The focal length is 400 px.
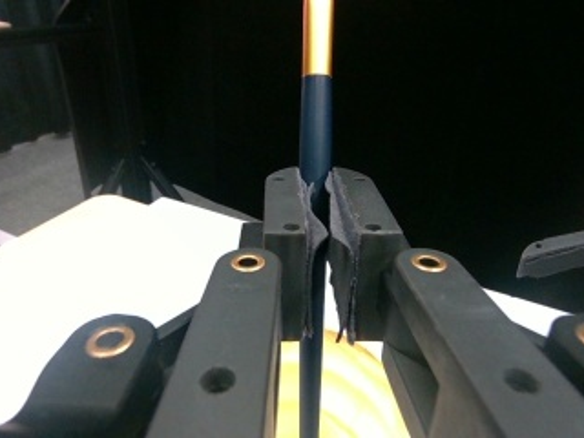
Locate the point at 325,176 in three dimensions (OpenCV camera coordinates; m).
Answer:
(0.010, -0.012, 0.115)

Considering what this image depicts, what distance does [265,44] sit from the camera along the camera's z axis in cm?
89.2

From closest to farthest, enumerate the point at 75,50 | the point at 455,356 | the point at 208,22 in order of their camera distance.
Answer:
1. the point at 455,356
2. the point at 208,22
3. the point at 75,50

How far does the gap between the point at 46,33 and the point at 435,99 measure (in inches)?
39.04

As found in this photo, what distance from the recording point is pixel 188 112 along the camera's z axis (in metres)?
1.140

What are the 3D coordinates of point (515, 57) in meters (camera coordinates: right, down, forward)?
(0.328, -0.237, 0.580)

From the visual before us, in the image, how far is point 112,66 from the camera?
1208 millimetres

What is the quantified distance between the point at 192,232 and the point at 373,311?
35.3cm

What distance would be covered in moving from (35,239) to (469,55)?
2.118 ft

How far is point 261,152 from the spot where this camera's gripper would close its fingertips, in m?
0.914

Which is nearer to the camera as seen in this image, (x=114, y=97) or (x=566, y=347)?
(x=566, y=347)

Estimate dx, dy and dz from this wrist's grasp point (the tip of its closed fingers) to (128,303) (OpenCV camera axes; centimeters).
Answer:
(-13.8, 7.4, 21.5)

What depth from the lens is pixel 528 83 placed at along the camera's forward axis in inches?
22.85

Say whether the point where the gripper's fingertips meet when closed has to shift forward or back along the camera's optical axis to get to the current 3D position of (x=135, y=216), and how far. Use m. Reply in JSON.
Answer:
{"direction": "forward", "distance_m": 0.330}

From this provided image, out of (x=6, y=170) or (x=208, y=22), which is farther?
(x=6, y=170)

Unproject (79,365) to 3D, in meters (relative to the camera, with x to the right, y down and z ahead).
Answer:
(-0.029, 0.020, 0.053)

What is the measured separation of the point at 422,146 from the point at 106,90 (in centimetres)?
103.9

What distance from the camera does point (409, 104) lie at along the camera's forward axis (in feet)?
2.273

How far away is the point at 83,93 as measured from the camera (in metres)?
1.237

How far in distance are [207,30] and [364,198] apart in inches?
40.59

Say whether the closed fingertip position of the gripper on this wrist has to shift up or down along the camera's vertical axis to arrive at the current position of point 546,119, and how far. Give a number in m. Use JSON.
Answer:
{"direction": "up", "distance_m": 0.142}

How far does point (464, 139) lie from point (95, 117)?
1152mm

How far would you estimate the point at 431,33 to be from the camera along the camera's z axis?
0.633 metres

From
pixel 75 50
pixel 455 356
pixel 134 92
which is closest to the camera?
pixel 455 356

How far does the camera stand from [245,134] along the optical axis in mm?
1018

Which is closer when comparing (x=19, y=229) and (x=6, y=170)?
(x=19, y=229)

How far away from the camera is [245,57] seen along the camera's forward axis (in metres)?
0.942
